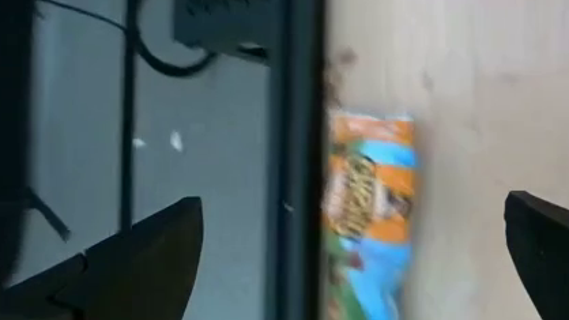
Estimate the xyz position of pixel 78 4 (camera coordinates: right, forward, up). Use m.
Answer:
(-0.775, 1.664, 0.586)

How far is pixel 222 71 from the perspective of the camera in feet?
4.223

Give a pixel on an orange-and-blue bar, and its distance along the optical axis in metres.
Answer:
(368, 209), 0.165 metres

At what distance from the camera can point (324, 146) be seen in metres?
0.190

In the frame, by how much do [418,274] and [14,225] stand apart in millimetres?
1895

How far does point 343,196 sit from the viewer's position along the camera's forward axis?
171mm

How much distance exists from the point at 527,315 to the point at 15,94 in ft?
6.146

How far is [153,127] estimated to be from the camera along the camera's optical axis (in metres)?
1.444

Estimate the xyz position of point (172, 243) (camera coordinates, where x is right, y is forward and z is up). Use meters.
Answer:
(-0.022, 0.090, -0.016)

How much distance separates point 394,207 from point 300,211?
1.57 inches

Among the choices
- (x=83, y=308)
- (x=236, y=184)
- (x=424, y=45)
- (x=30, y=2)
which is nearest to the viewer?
(x=83, y=308)

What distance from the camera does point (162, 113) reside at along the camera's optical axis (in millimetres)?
1420

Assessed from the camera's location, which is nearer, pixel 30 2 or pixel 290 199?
pixel 290 199

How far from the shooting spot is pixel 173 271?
0.091 m

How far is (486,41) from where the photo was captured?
0.513 ft

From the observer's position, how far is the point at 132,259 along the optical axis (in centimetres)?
7.6

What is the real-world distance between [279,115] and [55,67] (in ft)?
5.864
